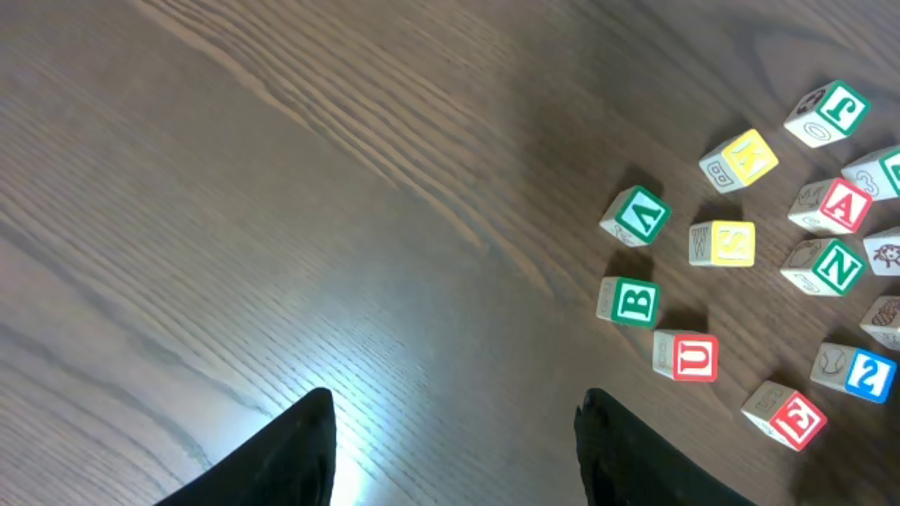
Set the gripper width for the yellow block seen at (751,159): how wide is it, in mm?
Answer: 31 mm.
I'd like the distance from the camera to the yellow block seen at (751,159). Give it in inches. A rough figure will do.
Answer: 12 in.
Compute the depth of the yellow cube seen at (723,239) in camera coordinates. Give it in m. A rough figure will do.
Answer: 0.31 m.
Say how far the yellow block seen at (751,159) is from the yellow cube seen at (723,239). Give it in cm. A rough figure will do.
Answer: 6 cm.
